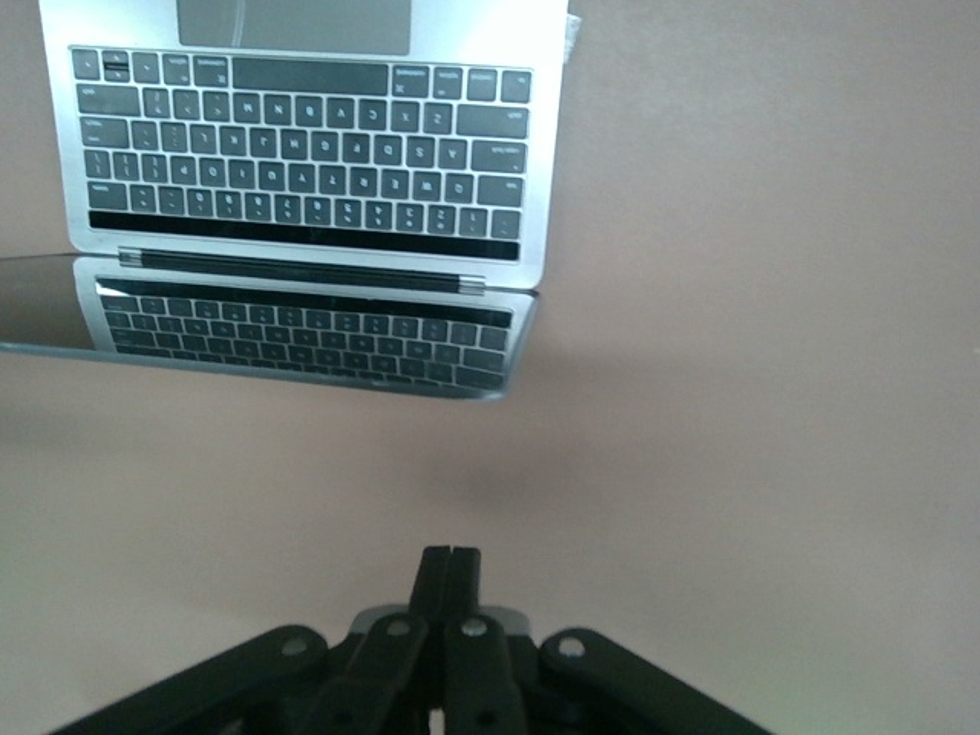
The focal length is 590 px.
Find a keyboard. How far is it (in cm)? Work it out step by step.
Position in the image: (356, 153)
Opposite edges: (81, 139), (527, 165)
Size in the image = √((527 - 81)² + (165 - 139)²) = 447 px
Physical size ≈ 27.1 cm
Distance = focal length · physical size / size in the image = 590 · 27.1 / 447 = 35.8 cm
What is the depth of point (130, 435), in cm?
41.2
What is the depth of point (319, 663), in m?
0.11
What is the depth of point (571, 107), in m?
0.33
